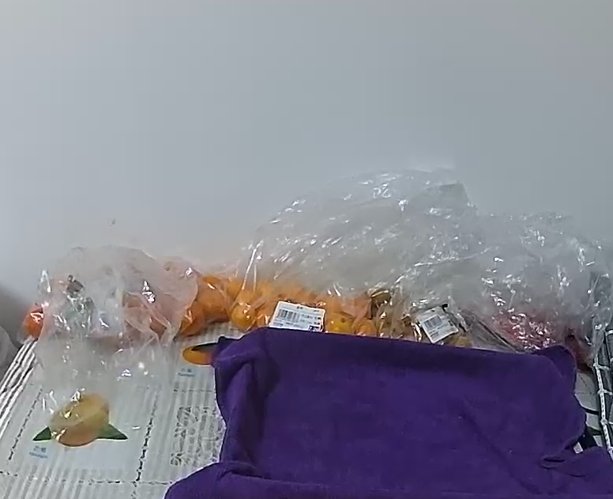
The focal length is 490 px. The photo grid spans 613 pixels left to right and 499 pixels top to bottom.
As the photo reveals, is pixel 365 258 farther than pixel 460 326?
Yes

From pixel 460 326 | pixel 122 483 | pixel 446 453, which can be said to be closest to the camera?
pixel 122 483

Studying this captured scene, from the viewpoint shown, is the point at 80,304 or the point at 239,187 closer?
the point at 80,304

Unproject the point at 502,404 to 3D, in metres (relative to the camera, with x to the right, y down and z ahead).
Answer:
(0.203, 0.152, 0.453)

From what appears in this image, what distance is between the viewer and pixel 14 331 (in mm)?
642

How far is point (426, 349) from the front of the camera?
488 mm

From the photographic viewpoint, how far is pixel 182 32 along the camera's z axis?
0.534 meters

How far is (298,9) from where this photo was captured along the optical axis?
21.13 inches

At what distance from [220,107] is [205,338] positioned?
10.87 inches

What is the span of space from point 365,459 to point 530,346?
0.273 m

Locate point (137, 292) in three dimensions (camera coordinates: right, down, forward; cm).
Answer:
(-17.2, 3.9, 47.6)

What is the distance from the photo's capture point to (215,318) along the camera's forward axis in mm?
561

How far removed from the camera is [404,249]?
1.922ft

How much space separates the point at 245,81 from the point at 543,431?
1.665 feet

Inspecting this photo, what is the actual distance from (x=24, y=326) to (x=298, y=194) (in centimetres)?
37.0

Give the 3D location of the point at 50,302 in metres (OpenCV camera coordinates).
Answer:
(-0.257, 0.040, 0.441)

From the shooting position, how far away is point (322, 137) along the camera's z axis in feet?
1.943

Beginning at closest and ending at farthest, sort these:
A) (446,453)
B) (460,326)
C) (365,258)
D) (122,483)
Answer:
(122,483) → (446,453) → (460,326) → (365,258)

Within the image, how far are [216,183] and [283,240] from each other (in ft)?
0.375

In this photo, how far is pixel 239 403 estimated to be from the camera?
0.381 m

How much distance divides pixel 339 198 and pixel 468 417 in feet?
0.948

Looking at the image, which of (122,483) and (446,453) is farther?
(446,453)

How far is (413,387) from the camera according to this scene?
1.539 ft
